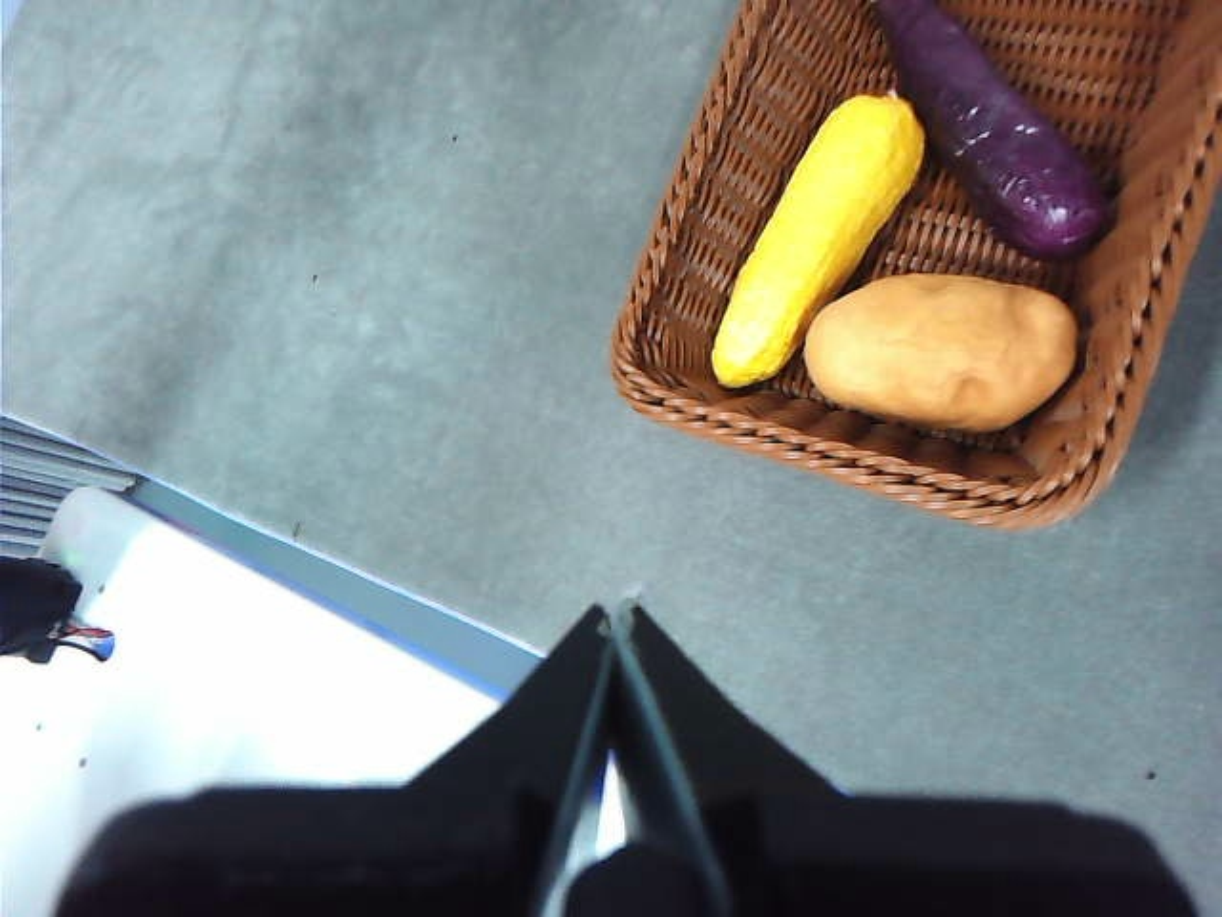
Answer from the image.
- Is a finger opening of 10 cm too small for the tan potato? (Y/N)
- N
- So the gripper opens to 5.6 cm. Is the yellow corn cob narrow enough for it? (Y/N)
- Y
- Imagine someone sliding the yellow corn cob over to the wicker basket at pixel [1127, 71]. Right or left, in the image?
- right
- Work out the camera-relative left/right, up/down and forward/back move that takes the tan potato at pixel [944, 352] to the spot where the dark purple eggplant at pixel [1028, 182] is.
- 4 cm right, 6 cm up and 2 cm forward
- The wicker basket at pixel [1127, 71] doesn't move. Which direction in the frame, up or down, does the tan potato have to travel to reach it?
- up
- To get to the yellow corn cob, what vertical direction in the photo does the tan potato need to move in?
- up
